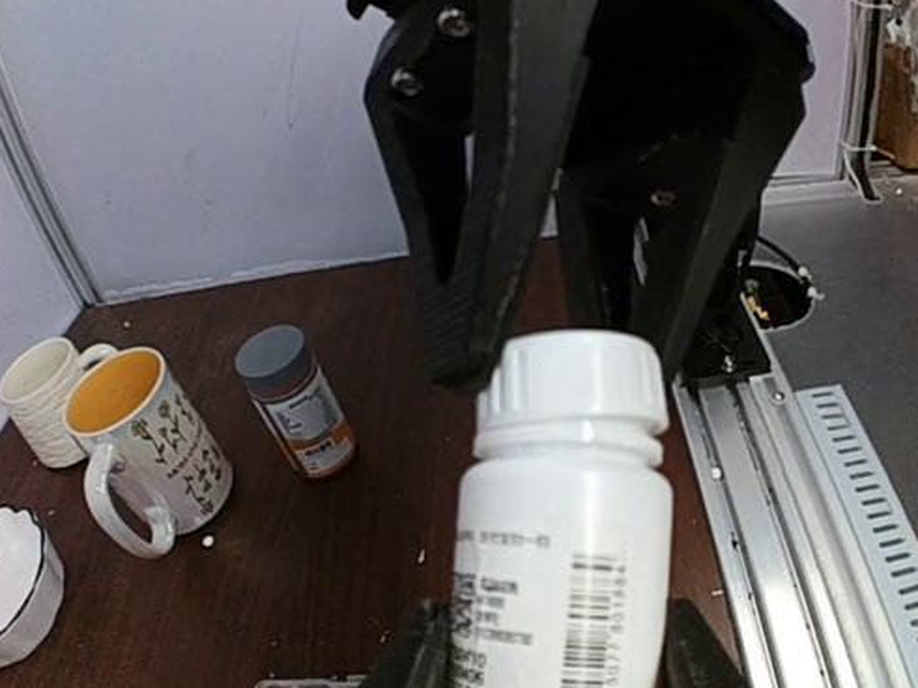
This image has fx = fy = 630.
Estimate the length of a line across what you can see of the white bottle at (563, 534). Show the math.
Actual span ≈ 3.1 cm
Opposite edges: (456, 528), (671, 540)
Span in pixels = √((671 − 456)² + (540 − 528)²) = 215 px
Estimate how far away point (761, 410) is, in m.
0.44
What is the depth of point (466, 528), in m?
0.09
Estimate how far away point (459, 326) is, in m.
0.09
